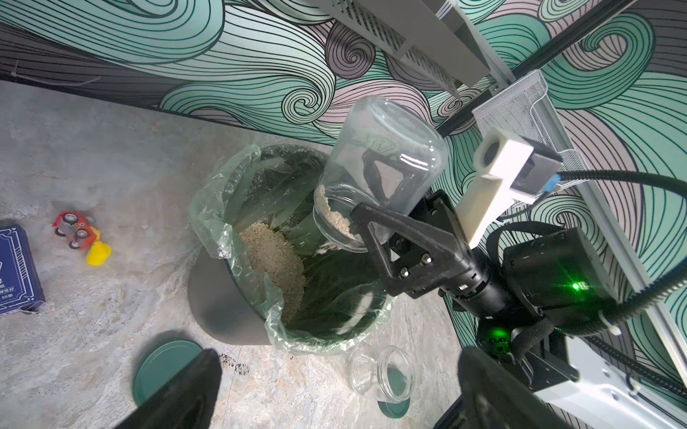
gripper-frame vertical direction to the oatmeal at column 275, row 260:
down
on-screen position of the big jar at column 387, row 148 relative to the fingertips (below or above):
above
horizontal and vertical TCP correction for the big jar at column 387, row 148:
32 millimetres to the right / 54 millimetres up
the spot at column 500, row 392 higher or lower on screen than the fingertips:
lower
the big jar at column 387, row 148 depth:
163 millimetres
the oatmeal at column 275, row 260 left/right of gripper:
left
